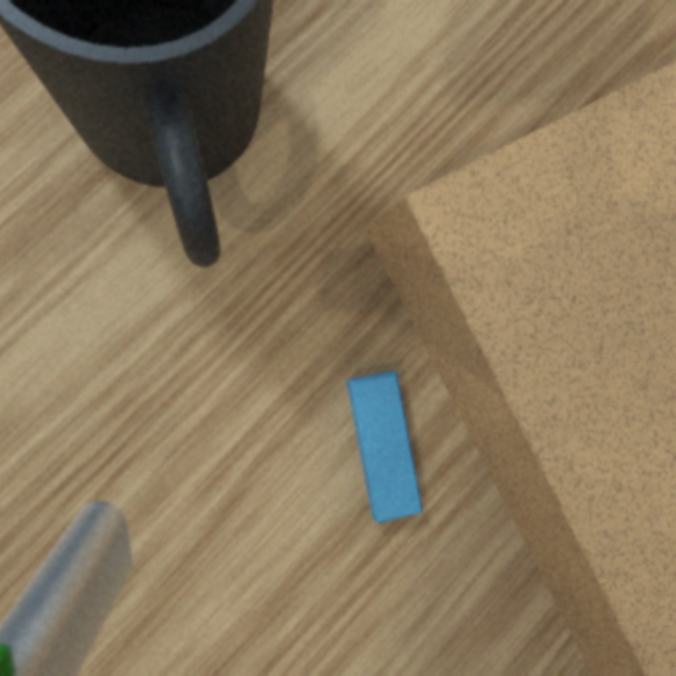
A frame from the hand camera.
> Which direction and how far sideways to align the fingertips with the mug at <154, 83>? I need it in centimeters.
Best guess: 6.1 cm to the left.
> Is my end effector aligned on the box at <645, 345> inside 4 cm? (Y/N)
N
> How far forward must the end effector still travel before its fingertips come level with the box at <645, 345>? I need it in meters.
Still 0.118 m.
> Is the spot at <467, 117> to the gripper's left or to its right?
Right, judging by the image.
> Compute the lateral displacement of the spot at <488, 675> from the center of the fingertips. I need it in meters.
Close to 0.032 m to the right.
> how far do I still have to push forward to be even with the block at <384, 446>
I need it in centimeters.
It's 13.5 cm.
